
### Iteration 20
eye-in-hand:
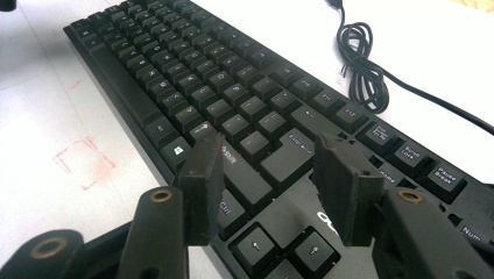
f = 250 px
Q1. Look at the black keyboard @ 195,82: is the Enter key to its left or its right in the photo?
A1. right

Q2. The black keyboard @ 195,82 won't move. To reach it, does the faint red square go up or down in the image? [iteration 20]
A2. up


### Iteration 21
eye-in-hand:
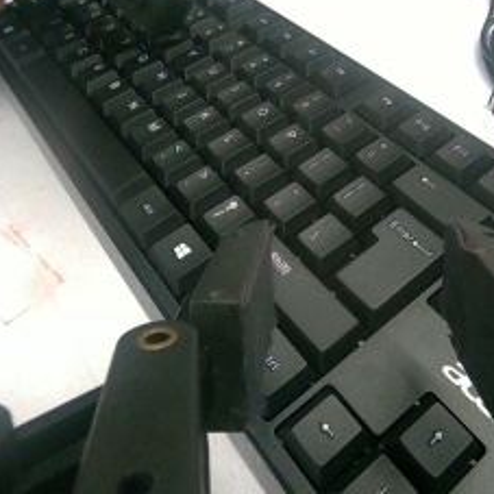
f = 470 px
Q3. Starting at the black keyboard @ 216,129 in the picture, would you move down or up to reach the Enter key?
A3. down

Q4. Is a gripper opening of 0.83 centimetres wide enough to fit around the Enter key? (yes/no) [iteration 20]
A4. No

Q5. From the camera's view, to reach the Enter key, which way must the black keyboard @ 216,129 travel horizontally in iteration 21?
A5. right

